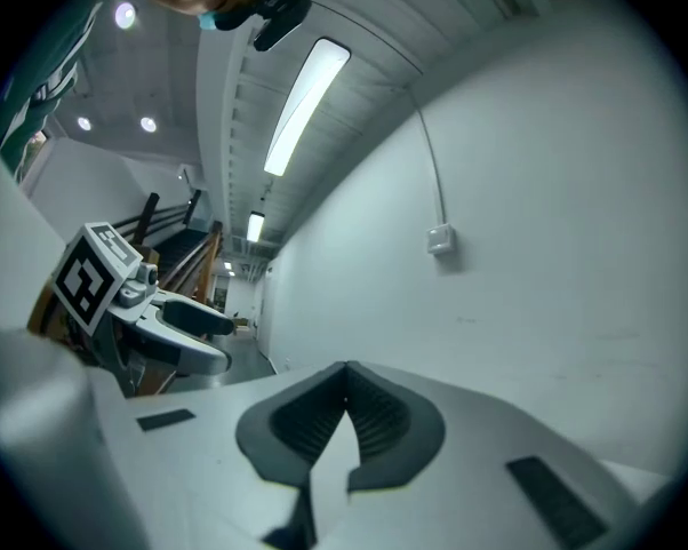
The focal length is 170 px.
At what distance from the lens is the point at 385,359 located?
67.7 centimetres

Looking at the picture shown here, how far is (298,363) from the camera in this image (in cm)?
151.2

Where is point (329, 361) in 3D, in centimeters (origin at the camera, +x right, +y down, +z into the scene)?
(-9.5, 56.3, 104.9)

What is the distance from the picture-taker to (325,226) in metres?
1.538

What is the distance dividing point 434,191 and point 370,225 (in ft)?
1.336

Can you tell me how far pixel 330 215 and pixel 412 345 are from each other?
1240 millimetres

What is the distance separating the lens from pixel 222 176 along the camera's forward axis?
157.5cm

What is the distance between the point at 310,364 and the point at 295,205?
7.269 feet

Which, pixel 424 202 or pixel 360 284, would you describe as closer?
pixel 424 202

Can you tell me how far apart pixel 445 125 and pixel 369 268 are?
79.4 cm

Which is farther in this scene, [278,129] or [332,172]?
[332,172]

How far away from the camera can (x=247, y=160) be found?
5.286 ft

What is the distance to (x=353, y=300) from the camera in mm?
957

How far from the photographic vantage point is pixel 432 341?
52.1 centimetres

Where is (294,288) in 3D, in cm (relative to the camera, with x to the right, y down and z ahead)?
(-59.2, 16.4, 201.1)

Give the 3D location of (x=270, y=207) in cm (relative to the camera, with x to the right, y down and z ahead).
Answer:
(-119.5, -108.7, 257.3)

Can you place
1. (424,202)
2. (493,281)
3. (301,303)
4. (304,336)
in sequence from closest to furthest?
(493,281) < (424,202) < (304,336) < (301,303)

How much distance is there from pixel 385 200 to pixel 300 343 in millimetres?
1411

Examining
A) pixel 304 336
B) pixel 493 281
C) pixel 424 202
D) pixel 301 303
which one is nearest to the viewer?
pixel 493 281

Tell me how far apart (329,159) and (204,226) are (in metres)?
3.949

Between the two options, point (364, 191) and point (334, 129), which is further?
point (334, 129)

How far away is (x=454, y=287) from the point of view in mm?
495

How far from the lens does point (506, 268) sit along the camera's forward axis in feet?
1.194
